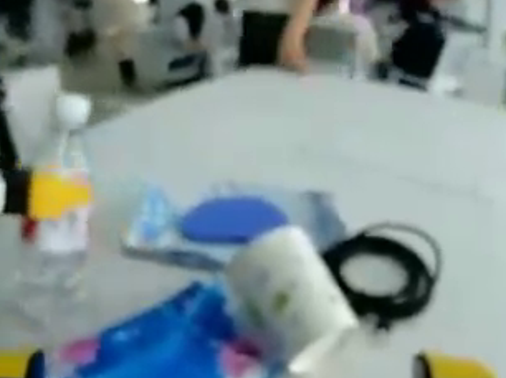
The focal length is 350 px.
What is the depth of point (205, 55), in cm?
283.1
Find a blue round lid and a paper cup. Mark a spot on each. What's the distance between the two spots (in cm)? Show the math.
Blue round lid: at (232, 218), depth ≈ 36.1 cm
Paper cup: at (286, 294), depth ≈ 20.8 cm
Gap in the image plane ≈ 4.9 cm
Depth gap = 36.1 − 20.8 = 15.3 cm
Total distance = √(gap in the image plane² + depth gap²) = √(4.9² + 15.3²) = 16.1 cm
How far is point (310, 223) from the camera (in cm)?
34.3
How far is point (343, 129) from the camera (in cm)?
60.0
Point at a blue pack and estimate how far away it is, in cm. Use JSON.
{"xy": [154, 368], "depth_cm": 20.1}
